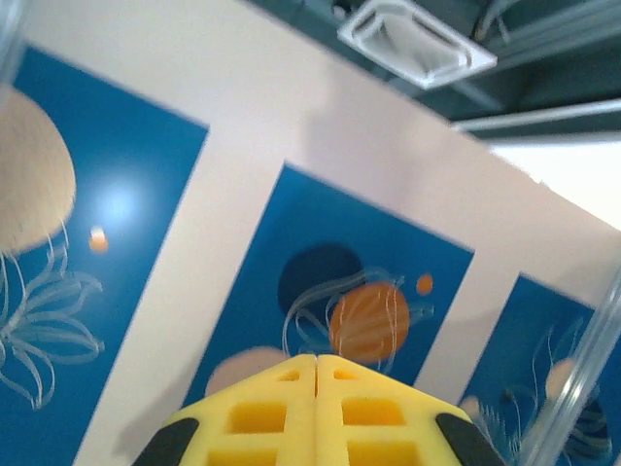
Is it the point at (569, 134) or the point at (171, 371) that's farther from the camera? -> the point at (569, 134)
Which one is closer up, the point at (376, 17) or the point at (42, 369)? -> the point at (42, 369)
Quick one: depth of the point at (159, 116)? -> 54.4 cm
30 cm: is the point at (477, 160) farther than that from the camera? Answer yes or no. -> yes
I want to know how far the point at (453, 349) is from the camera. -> 76.7 cm
